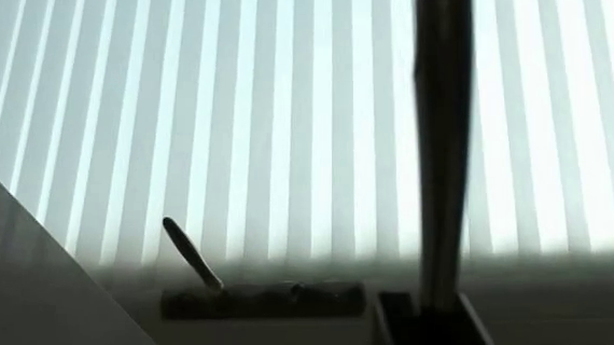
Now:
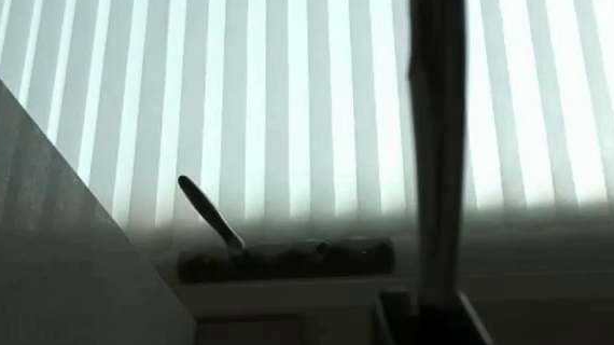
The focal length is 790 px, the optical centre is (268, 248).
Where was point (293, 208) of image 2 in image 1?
[271, 251]
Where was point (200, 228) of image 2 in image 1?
[182, 267]
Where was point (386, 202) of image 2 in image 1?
[359, 247]
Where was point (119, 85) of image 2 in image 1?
[112, 128]
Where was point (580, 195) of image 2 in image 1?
[543, 244]
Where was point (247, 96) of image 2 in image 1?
[232, 142]
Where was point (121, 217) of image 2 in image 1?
[108, 254]
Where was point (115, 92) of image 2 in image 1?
[109, 135]
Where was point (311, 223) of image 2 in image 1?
[287, 266]
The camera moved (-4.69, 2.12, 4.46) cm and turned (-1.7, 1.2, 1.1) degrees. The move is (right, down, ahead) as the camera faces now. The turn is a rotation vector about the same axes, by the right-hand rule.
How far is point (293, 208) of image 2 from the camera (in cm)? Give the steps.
Same point in image 1: (271, 251)
Lens distortion: small
Without the rotation = (271, 251) rotated by (1.7, -1.2, -1.1) degrees = (254, 228)
Parallax in x = 254 − 293 = -39 px
Pixels from centre = 254 − 268 = -14 px
Depth = (focal length × move right − pixels from centre × move ahead) ÷ parallax = (790 × (-4.69) − (-14) × 4.46) ÷ (-39) = (-3705.1 − (-62.44)) ÷ (-39) = -3642.66 ÷ (-39) = 93.4 cm
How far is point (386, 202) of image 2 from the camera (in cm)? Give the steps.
Same point in image 1: (359, 247)
Lens distortion: small
Without the rotation = (359, 247) rotated by (1.7, -1.2, -1.1) degrees = (342, 222)
Parallax in x = 342 − 386 = -44 px
Pixels from centre = 342 − 268 = 74 px
Depth = (focal length × move right − pixels from centre × move ahead) ÷ parallax = (790 × (-4.69) − 74 × 4.46) ÷ (-44) = (-3705.1 − 330.04) ÷ (-44) = -4035.14 ÷ (-44) = 91.7 cm
